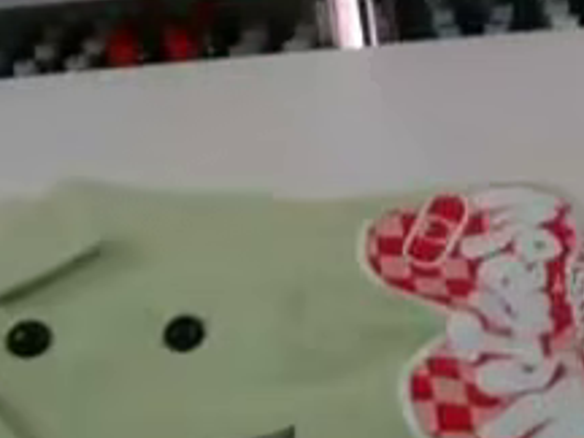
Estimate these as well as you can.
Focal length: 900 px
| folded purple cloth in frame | N. |
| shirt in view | Y. |
